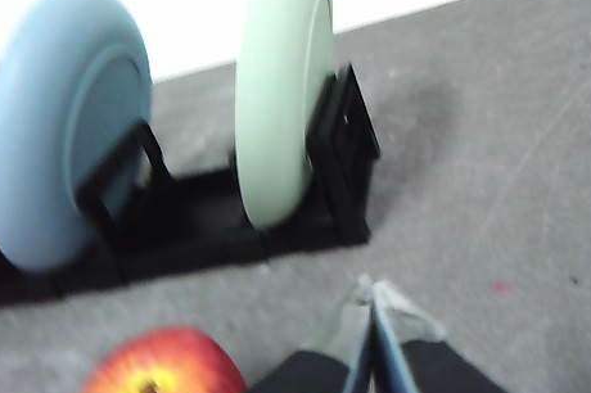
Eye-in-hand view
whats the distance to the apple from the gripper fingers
14.4 centimeters

